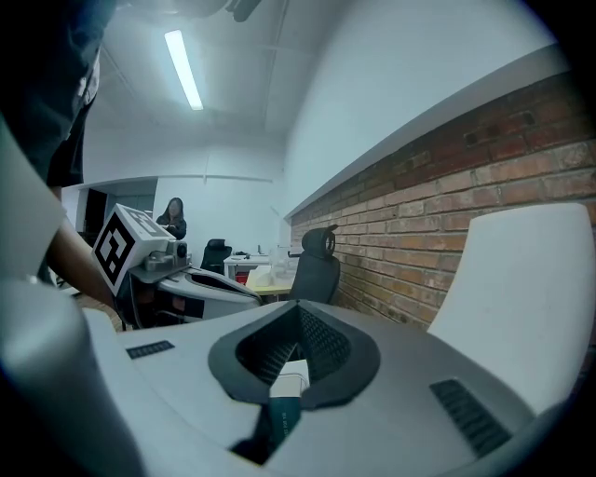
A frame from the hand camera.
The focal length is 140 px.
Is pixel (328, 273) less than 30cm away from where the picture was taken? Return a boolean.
False
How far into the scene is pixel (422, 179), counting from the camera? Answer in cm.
About 37.8cm.
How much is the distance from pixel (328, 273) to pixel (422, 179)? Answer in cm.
The distance is about 49.8cm.
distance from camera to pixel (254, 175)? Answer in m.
Around 2.405m.
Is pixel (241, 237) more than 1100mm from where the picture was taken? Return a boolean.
True
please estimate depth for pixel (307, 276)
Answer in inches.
29.2in or so.
